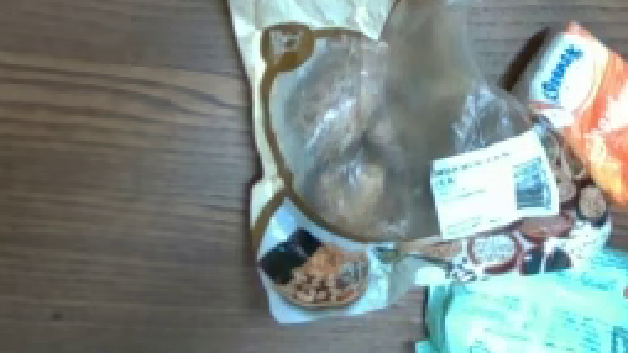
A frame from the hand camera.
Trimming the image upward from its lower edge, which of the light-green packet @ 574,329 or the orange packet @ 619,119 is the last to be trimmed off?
the orange packet

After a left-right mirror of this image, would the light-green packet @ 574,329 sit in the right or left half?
left

